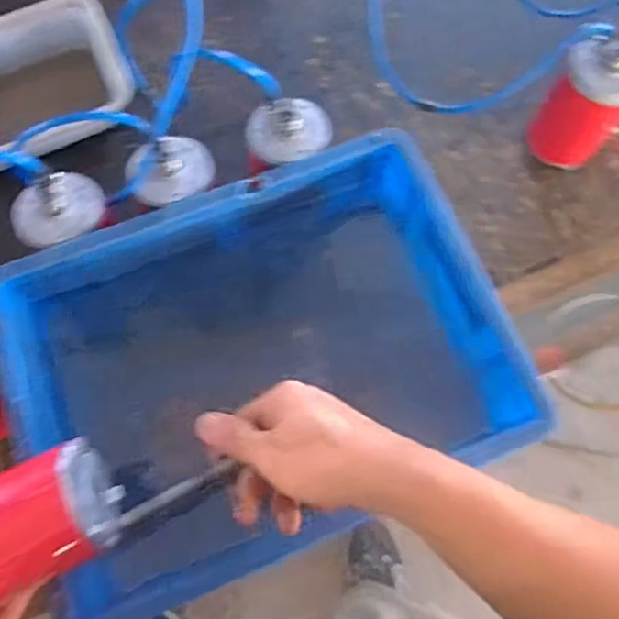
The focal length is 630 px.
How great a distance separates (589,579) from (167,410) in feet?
1.640

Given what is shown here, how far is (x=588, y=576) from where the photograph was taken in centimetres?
35.1

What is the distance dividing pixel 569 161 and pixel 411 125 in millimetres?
182

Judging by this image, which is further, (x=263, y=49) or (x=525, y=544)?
(x=263, y=49)

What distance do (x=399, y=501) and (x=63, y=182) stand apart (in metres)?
0.389

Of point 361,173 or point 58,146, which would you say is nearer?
point 58,146

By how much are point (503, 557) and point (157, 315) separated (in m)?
0.473

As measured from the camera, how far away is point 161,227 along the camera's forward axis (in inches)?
21.94

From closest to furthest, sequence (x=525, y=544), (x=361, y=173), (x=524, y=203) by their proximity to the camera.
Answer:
(x=525, y=544) → (x=361, y=173) → (x=524, y=203)

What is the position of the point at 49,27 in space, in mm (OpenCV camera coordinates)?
(-308, -337, 699)

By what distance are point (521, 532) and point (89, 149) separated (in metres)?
0.491

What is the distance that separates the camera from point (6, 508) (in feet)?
1.521

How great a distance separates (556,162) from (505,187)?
0.063 metres

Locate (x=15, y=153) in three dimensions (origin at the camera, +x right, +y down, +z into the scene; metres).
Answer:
(-0.260, -0.140, 0.533)

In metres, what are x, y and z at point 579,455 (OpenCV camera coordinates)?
(0.583, 0.303, 1.436)

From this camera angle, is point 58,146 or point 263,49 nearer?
point 58,146

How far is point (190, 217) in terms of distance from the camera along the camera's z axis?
22.21 inches

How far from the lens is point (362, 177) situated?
639 millimetres

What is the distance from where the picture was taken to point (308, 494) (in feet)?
1.346

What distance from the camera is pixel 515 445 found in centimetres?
52.2

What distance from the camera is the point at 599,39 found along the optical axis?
599 millimetres

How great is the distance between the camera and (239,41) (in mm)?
778

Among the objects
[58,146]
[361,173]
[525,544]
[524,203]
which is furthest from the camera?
[524,203]
